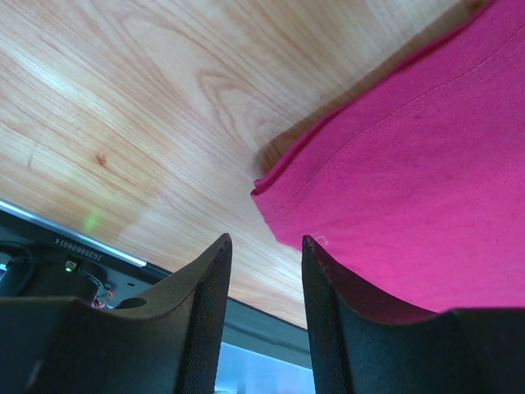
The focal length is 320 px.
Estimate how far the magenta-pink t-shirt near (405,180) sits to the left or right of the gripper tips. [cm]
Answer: right by 6.9
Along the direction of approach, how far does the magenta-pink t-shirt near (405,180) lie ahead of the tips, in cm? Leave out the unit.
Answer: 2.8
